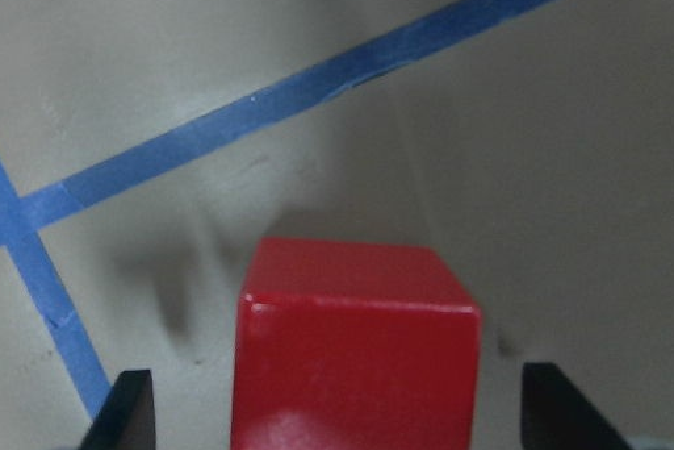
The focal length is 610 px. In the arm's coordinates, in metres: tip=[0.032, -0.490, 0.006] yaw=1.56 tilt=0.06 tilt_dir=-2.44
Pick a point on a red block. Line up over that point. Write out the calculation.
Red block: at (360, 363)
Going straight down, the gripper lands at: (333, 380)
Gap right in the picture ≈ 0.005 m
Gap up in the picture ≈ 0.020 m
Picture right, in the arm's axes = (cos(yaw), sin(yaw)) = (cos(1.56), sin(1.56)) = (0.011, 1.000)
Picture up, in the arm's axes = (-sin(yaw), cos(yaw)) = (-1.000, 0.011)
Move = gap right * picture right + gap up * picture up = 0.005 * (0.011, 1.000) + 0.020 * (-1.000, 0.011) = (-0.020, 0.005) m
Target = tip + move = (0.032, -0.490) + (-0.020, 0.005) = (0.012, -0.485) m
Length of the move = sqrt((-0.020)^2 + 0.005^2) = 0.021 m
Lined up before the move (within 0.02 m)? 0.021 >= 0.02, so no
